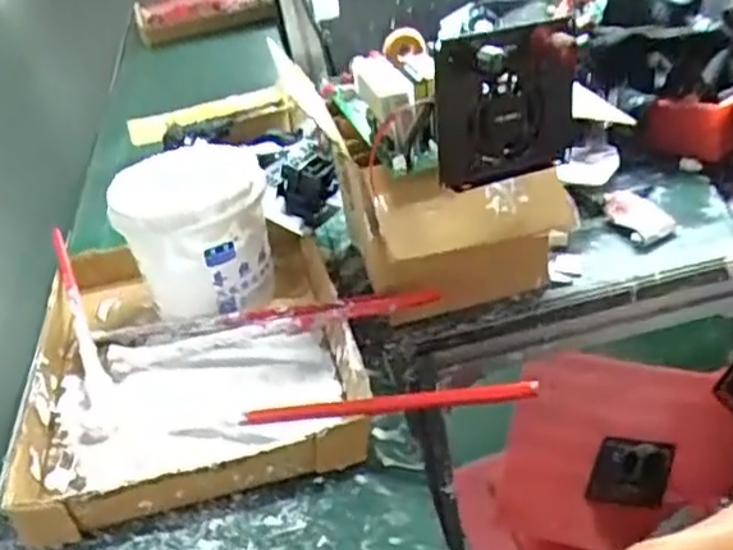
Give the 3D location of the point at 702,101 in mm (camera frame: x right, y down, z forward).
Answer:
(305, -157, 710)

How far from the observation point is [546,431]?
1.053 meters

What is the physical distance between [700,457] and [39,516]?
0.885m

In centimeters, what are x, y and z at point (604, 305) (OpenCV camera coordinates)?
(19.1, 2.4, 63.0)

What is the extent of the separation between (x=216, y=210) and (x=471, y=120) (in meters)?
0.235

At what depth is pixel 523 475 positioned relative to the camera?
3.461 feet

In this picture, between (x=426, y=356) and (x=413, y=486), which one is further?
(x=426, y=356)

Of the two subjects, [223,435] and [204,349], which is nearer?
[223,435]

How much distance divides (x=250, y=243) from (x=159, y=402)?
0.151m

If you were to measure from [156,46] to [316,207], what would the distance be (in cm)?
112.0

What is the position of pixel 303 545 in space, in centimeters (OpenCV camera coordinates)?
(-3.8, 16.3, 47.1)

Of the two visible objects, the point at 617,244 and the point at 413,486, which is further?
the point at 617,244

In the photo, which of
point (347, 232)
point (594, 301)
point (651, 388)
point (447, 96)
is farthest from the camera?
point (651, 388)

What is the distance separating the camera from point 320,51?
1.199 m

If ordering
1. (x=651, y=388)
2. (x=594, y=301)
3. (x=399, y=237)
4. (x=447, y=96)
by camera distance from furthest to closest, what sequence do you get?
(x=651, y=388) > (x=594, y=301) > (x=399, y=237) > (x=447, y=96)

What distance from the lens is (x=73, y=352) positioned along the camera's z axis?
663 millimetres

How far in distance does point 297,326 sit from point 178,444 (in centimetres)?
12.5

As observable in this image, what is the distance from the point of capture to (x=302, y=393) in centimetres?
58.4

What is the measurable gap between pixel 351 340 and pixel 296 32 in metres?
0.748

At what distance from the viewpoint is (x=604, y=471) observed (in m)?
0.986

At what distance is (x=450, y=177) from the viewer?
1.622 ft

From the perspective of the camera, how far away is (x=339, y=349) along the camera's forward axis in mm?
608

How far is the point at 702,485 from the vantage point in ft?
3.512
